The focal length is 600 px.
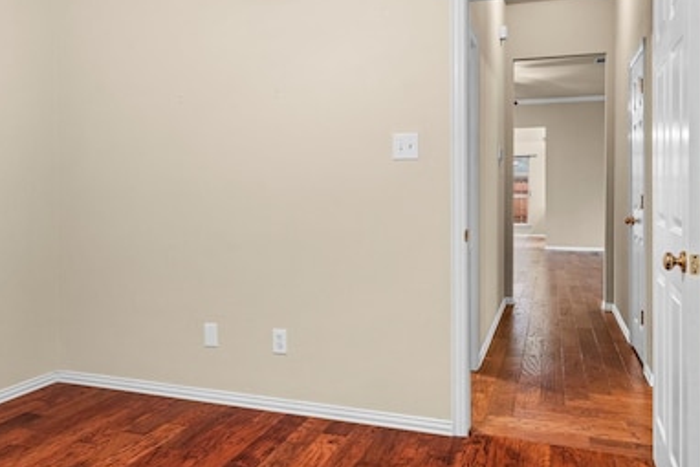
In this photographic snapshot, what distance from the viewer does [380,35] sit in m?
2.75

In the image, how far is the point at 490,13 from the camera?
4202 mm

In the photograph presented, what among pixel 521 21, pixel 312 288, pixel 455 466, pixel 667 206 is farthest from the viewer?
pixel 521 21

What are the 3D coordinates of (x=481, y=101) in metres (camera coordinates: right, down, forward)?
(0.86, -0.87, 3.85)

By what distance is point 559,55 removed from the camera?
527 centimetres

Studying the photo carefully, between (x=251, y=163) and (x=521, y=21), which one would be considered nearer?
(x=251, y=163)

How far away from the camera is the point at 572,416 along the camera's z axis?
3.02 meters

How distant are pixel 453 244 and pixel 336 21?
121cm

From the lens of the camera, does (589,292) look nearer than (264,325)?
No

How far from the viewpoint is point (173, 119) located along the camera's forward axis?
125 inches

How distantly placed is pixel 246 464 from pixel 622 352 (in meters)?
2.76

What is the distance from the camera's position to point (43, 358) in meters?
3.45

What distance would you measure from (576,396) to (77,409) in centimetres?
262

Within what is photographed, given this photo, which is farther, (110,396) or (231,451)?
(110,396)

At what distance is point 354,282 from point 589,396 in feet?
4.84

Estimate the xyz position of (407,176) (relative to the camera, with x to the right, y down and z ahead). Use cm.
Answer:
(27, -27, 277)

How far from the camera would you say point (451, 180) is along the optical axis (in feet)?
8.81

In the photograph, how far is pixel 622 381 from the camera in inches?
138

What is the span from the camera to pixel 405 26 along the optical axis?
271cm

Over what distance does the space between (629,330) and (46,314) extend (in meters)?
3.85

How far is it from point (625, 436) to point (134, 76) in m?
3.06

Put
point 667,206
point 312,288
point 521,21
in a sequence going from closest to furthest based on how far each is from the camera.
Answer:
point 667,206 → point 312,288 → point 521,21

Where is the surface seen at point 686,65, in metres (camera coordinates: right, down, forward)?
(0.96, -0.48, 1.68)
